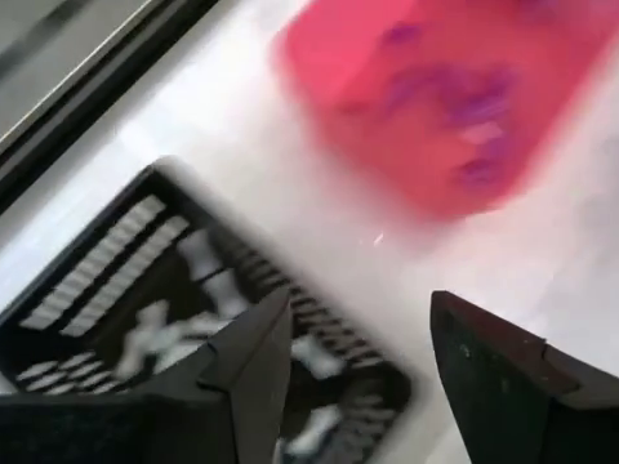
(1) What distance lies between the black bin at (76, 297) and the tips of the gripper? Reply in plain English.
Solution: From the fingertips, the distance to the black bin at (76, 297) comes to 152 mm.
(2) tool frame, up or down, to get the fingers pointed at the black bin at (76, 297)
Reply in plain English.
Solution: In the tool frame, the vertical direction toward the black bin at (76, 297) is down.
